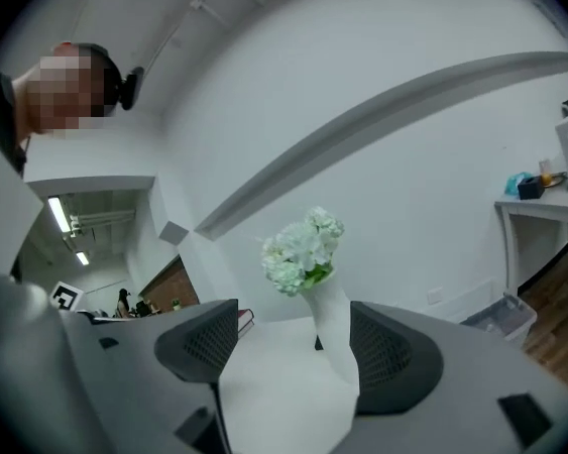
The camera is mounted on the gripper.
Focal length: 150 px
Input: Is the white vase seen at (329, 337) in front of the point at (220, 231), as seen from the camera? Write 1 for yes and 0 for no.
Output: 1
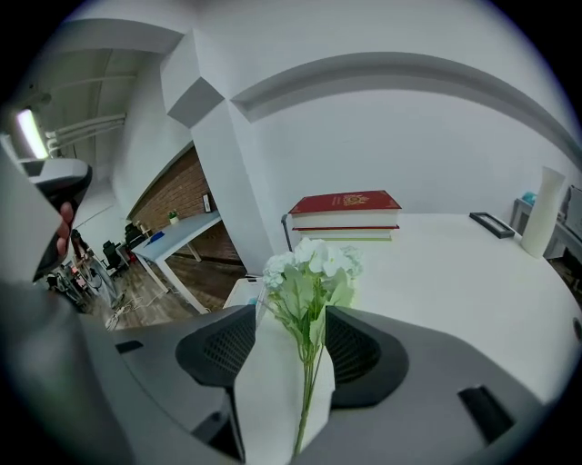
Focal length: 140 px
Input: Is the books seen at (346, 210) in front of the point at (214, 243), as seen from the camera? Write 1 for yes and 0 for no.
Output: 1
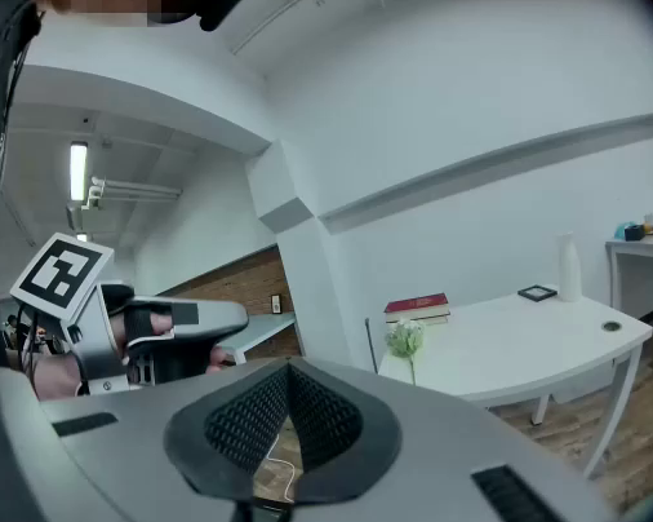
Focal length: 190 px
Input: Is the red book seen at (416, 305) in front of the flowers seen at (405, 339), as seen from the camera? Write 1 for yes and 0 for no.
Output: 0
